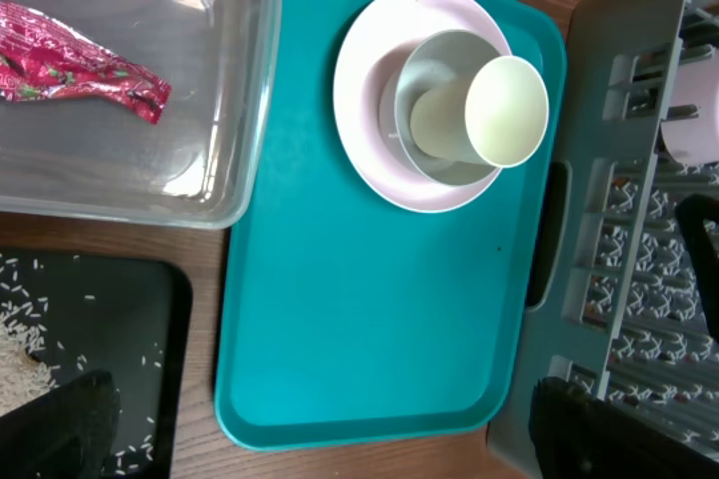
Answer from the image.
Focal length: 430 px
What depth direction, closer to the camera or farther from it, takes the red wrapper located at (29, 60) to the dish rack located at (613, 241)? farther
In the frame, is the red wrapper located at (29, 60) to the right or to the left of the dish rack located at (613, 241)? left
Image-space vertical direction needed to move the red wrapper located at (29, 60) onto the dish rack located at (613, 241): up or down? down
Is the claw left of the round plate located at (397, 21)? yes
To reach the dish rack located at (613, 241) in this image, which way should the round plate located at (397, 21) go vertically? down
